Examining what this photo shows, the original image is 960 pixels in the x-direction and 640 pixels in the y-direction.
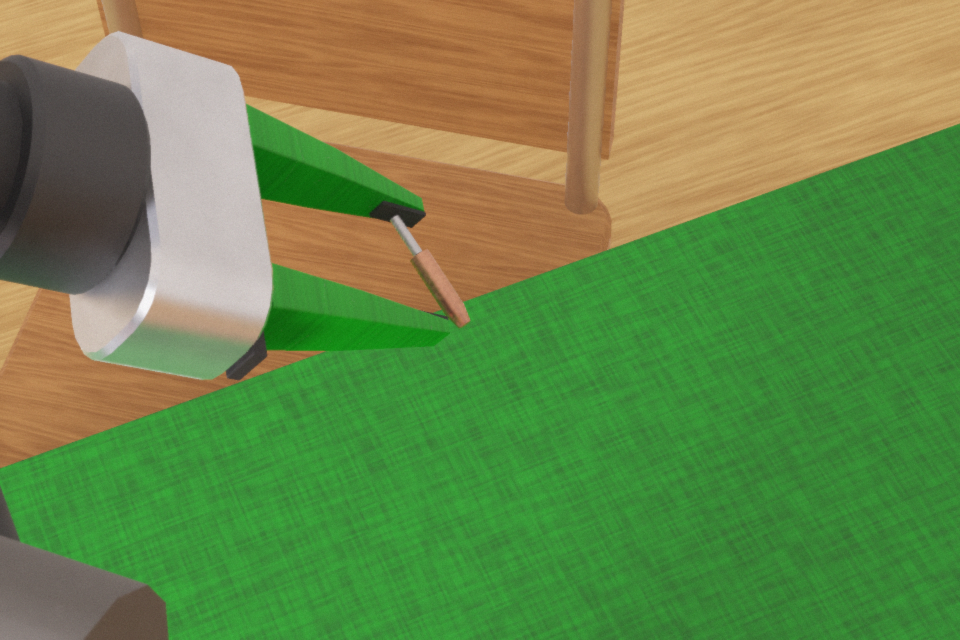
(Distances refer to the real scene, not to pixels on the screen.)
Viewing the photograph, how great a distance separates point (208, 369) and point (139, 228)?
56 mm

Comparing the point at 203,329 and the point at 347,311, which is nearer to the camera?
the point at 203,329

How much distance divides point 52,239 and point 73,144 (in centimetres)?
3.1

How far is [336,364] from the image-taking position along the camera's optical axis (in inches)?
36.89

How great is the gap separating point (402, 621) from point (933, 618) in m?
0.247

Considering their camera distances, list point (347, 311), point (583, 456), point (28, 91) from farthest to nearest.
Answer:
point (583, 456) > point (347, 311) > point (28, 91)

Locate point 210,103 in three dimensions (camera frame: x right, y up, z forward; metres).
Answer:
(-0.092, 0.074, 0.629)

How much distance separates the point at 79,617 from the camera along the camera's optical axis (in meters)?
0.362

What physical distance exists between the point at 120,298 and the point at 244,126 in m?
0.082

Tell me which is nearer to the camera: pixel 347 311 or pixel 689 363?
pixel 347 311

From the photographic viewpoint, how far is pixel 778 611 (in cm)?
85.5

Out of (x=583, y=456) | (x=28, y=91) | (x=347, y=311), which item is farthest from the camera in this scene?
(x=583, y=456)

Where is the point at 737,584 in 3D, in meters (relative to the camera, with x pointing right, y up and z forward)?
(0.121, -0.125, 0.863)

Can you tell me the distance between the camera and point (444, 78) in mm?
1440

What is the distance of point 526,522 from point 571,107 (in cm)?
60.0

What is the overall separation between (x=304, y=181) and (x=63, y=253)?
0.122m

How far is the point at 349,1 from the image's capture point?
4.578ft

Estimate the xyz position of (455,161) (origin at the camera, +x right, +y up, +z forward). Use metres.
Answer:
(-0.029, 0.186, 2.152)

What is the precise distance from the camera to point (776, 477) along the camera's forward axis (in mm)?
897

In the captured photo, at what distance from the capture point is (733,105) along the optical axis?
2.200 m

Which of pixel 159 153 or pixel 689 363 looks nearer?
pixel 159 153

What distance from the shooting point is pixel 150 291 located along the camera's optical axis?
1.897 ft

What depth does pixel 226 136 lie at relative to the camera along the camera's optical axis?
0.625 meters
